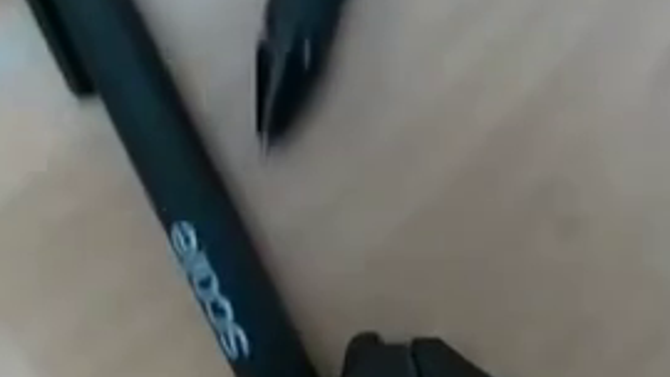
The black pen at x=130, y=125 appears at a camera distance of 3.6 in.
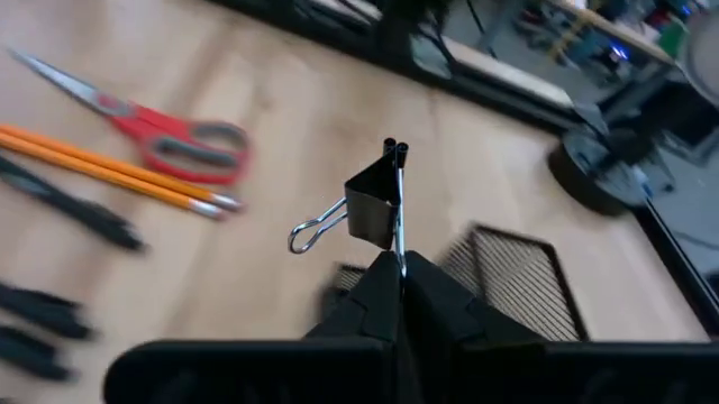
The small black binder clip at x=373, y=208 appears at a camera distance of 4.3 in.
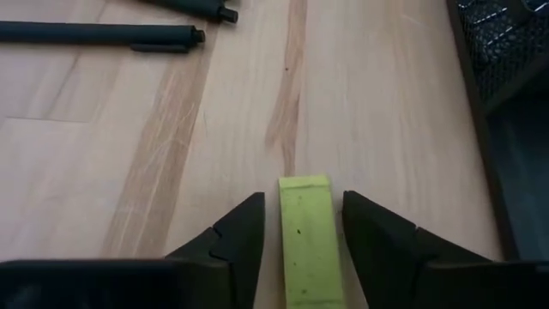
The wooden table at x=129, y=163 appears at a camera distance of 4.2 in.
